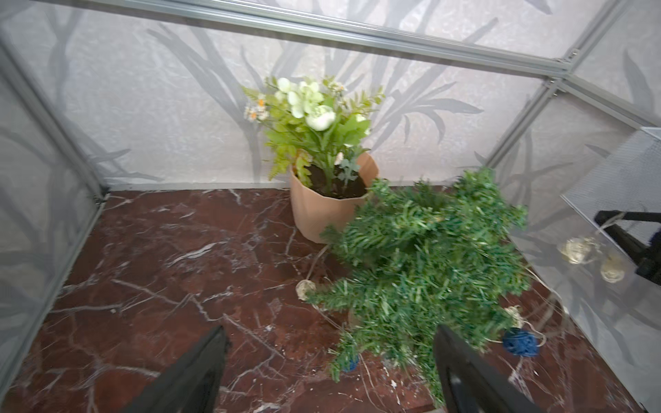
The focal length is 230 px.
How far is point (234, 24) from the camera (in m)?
0.434
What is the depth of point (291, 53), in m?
0.488
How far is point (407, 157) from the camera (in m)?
0.766
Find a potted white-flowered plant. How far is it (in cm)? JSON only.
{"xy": [315, 122], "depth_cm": 37.3}
